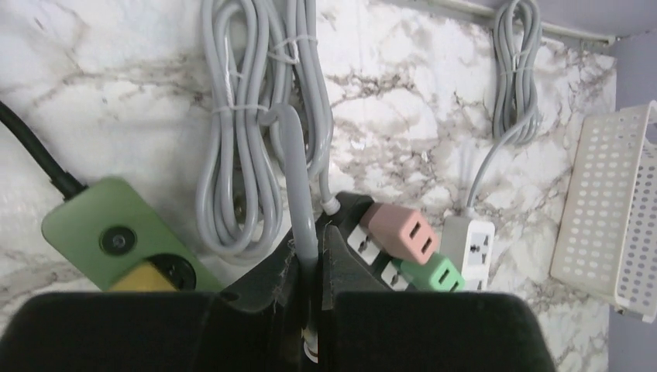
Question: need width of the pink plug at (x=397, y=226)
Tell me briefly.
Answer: I'd estimate 0.056 m.

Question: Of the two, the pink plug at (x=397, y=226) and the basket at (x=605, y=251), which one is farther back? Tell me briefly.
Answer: My answer is the basket.

